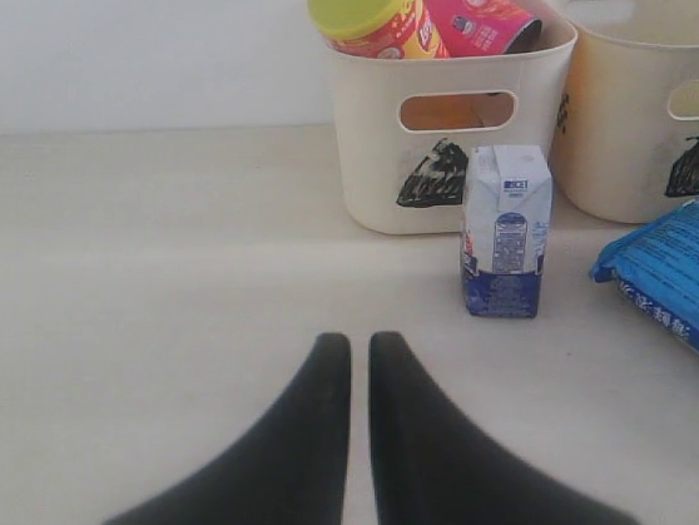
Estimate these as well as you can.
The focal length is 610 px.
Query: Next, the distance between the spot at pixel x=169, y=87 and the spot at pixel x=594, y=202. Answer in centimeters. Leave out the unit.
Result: 44.8
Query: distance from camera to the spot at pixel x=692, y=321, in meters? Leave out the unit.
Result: 0.309
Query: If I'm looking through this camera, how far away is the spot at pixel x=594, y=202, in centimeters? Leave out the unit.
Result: 48.2
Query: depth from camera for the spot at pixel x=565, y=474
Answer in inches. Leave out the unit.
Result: 12.1
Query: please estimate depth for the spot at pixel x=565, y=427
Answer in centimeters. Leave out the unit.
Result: 33.0
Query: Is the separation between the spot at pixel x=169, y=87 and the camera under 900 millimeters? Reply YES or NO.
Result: YES
